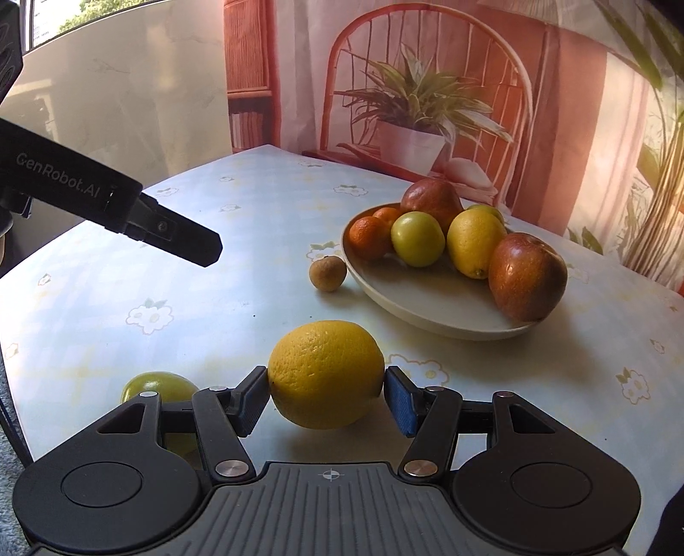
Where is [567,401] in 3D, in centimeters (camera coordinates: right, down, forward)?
(15.8, 8.2, 17.0)

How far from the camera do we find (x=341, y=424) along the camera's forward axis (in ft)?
0.397

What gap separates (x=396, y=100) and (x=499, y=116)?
0.191m

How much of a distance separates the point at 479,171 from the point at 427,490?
0.566m

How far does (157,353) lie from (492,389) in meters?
0.229

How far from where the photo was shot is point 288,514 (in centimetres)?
4.3

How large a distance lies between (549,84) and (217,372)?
1.910 feet

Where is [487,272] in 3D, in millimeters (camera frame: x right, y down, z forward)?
(117, -5, 240)

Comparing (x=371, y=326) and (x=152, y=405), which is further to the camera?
(x=371, y=326)

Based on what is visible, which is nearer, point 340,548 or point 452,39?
point 340,548

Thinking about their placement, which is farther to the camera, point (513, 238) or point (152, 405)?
point (513, 238)

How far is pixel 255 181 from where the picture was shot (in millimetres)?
449

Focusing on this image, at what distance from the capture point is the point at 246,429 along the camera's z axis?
0.295 ft

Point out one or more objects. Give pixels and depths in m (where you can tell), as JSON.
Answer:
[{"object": "cream bowl", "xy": [428, 326], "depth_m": 0.198}, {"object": "yellow lemon", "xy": [327, 375], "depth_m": 0.114}, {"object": "small brown fruit", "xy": [328, 274], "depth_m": 0.241}, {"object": "green fruit", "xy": [153, 386]}]

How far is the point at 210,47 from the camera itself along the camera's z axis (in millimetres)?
752

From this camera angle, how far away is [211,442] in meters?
0.063

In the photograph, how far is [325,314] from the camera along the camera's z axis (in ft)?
0.768

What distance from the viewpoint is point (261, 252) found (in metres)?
0.298
